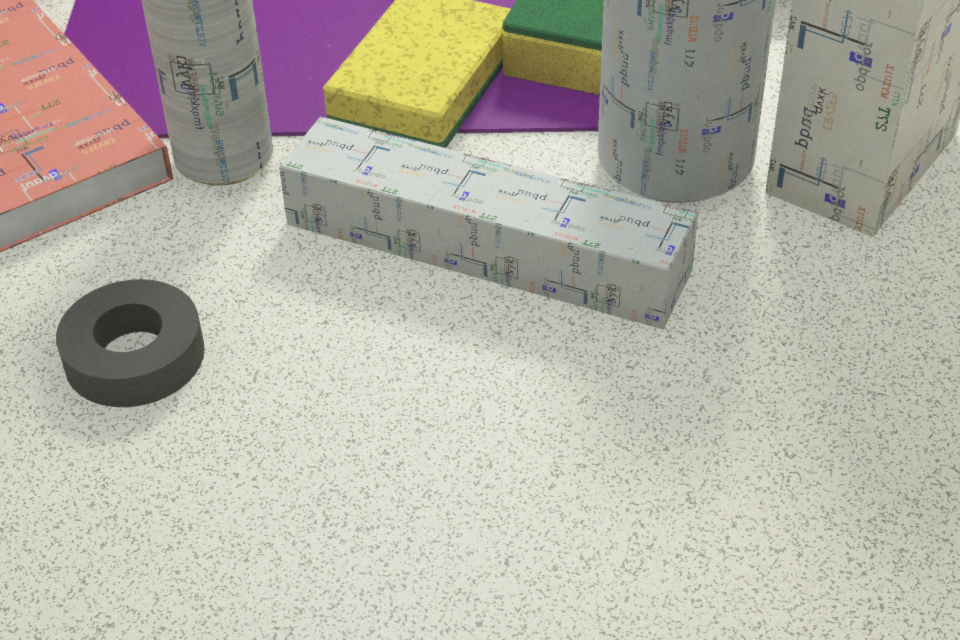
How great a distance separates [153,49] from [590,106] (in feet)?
0.794

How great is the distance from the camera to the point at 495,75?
2.893 ft

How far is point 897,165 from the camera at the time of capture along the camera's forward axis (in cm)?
76.7

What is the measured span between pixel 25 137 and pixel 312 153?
16.1cm

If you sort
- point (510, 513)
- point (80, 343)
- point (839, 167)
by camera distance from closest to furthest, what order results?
1. point (510, 513)
2. point (80, 343)
3. point (839, 167)

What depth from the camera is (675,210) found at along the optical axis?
74.4 cm

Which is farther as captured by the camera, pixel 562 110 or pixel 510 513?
pixel 562 110

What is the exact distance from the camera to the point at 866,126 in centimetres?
74.7

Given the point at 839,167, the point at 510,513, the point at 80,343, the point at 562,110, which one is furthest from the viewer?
the point at 562,110

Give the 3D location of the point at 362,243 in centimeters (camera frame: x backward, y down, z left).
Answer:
(-78.7, -3.9, 5.9)

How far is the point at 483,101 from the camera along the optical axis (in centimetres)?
86.9

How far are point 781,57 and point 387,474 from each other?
37.6cm

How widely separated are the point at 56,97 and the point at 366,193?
20.3 cm

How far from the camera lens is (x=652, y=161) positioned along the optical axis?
30.77 inches

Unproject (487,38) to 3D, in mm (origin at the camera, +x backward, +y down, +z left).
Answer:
(-867, -157, -4)

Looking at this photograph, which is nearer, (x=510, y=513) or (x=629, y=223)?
(x=510, y=513)

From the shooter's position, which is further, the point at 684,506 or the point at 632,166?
the point at 632,166

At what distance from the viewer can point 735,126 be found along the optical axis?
2.529 ft

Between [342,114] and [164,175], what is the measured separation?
101 millimetres

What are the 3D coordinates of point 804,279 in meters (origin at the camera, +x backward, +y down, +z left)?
(-0.765, -0.020, -0.159)

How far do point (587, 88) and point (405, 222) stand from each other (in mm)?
164

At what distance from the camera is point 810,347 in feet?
2.401

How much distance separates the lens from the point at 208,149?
2.621ft
